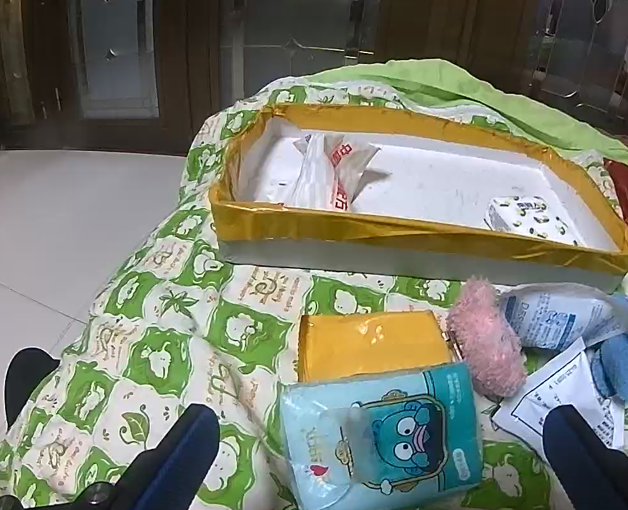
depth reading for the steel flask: Not in this picture
distance camera to the small lemon-print pack: 26.0 cm
yellow pack (x, y): (371,340)
camera range to point (411,137): 37.2 cm
point (171,193) depth estimate: 125.3 cm
pink fuzzy pouch position in the image: (486,340)
